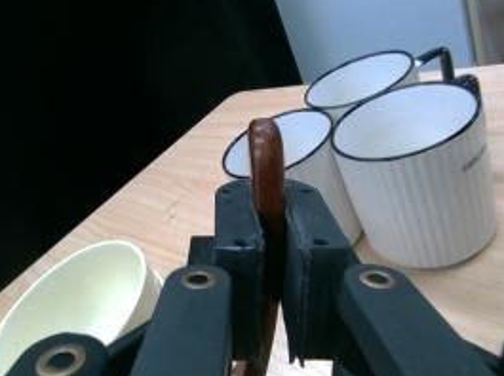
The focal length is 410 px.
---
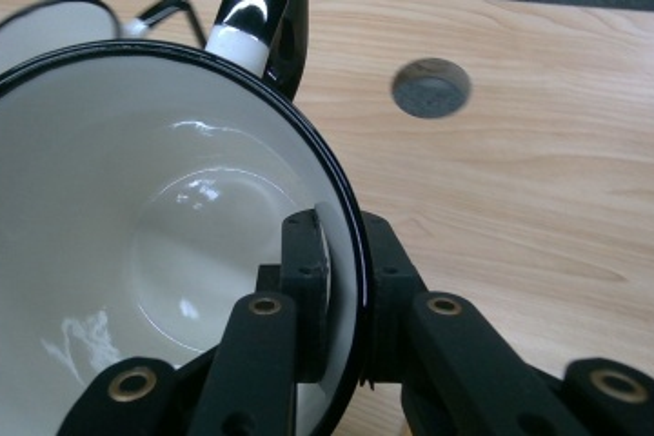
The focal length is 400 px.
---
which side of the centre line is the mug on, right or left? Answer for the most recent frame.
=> Left
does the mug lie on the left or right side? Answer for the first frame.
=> Right
